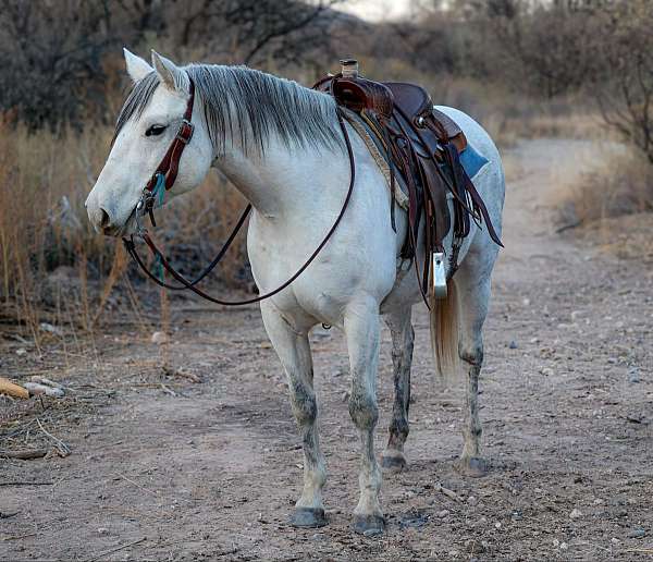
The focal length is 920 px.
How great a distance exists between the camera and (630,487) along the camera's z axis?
4.17 m

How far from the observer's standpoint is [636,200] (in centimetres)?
1160

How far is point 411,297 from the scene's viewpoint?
414 cm

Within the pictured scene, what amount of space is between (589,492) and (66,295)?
15.8ft

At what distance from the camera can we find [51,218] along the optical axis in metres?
7.50

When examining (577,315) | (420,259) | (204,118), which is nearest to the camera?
(204,118)

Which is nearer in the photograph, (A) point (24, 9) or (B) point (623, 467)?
(B) point (623, 467)

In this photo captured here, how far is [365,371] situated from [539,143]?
16640 millimetres

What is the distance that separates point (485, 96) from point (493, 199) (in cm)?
1993

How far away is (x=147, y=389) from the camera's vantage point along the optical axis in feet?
18.6

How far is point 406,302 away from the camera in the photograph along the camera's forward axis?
415 centimetres

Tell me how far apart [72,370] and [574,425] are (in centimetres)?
315

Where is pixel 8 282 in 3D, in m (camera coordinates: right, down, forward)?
(-2.43, 0.01, 7.03)

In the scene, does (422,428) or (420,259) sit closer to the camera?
(420,259)

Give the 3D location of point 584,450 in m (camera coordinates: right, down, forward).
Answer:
(1.32, 0.86, 4.70)

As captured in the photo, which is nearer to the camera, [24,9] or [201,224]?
[201,224]

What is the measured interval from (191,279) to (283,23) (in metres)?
8.00

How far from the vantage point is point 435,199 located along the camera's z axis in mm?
3912

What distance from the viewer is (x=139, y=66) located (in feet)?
11.2

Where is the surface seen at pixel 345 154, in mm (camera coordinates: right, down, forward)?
(75, -500, 3639)

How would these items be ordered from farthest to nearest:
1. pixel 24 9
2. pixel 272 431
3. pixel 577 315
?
1. pixel 24 9
2. pixel 577 315
3. pixel 272 431

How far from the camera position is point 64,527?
3768 millimetres

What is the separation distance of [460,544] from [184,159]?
182cm
